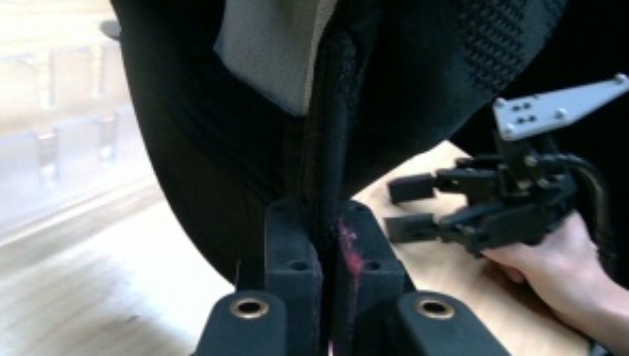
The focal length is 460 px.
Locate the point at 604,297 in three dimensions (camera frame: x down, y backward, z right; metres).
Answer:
(0.090, -0.359, 0.214)

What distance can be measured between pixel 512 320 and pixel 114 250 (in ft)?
0.99

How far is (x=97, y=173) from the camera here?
276 mm

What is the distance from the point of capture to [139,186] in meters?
0.31

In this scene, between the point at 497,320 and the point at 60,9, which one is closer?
the point at 497,320

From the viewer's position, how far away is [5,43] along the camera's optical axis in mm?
372

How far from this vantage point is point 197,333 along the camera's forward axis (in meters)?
0.25

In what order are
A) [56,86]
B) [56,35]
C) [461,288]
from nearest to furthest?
1. [56,86]
2. [461,288]
3. [56,35]

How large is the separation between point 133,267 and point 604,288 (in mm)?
339

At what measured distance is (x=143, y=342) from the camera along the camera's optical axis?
230mm

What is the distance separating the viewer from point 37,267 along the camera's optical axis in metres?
0.23

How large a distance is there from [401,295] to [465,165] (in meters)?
0.36

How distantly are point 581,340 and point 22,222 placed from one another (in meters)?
0.42

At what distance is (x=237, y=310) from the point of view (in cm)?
6.9

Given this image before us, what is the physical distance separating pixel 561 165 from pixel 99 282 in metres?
0.31

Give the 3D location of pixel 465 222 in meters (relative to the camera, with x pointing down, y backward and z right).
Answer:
(0.034, -0.351, 0.110)

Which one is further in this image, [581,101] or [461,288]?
[461,288]

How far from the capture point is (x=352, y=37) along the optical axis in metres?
0.08

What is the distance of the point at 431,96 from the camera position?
0.294 feet

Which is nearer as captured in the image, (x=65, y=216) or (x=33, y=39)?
(x=65, y=216)

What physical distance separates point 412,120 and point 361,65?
1.7 centimetres

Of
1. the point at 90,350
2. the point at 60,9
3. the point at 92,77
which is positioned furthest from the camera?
the point at 60,9

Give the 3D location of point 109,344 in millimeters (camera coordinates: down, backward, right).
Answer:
(85, -222, -104)
